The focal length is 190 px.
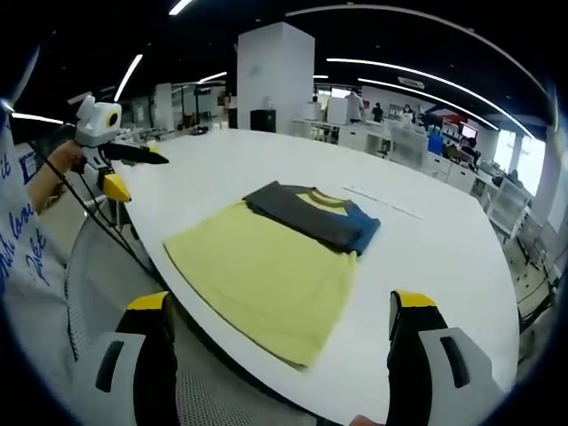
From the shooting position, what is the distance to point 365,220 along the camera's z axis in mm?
442

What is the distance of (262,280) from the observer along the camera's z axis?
300mm

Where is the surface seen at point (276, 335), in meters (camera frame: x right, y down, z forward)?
(-0.007, 0.168, 0.219)

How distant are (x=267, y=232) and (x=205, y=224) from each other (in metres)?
0.15

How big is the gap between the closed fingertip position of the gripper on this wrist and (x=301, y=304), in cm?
16.0

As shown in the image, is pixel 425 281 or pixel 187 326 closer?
pixel 187 326

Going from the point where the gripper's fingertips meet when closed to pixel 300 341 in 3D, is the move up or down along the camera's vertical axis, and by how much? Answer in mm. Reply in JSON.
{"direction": "down", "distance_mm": 119}

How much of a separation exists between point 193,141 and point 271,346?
4.607 ft

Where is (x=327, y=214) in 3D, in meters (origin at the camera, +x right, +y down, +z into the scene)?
(0.116, 0.004, 0.468)

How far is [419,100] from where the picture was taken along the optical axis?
4.09 meters

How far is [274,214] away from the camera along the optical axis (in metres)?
0.46

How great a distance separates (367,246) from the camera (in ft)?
1.23

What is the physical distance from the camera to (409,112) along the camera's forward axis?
164.36 inches

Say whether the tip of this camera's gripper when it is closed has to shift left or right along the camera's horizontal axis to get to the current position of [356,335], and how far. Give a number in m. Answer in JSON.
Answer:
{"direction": "right", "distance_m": 0.097}

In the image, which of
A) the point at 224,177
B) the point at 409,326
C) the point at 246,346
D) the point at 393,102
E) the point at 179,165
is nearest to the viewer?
the point at 409,326

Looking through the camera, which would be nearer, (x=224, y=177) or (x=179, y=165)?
(x=224, y=177)

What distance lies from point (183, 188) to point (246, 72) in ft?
10.28

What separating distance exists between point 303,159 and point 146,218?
0.69 metres

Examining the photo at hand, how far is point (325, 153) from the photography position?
3.181 feet

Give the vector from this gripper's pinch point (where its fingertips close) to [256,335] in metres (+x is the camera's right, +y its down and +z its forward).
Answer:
(-0.045, 0.113, 0.091)

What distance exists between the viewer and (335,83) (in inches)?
202.51

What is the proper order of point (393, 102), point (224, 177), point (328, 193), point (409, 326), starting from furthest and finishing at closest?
1. point (393, 102)
2. point (224, 177)
3. point (328, 193)
4. point (409, 326)

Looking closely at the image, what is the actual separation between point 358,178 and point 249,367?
70.0cm

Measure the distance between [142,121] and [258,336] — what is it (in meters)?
6.96

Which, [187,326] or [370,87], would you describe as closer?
[187,326]

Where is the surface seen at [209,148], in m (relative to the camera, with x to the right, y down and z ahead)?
(-0.425, -0.382, 1.014)

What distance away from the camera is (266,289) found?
0.936ft
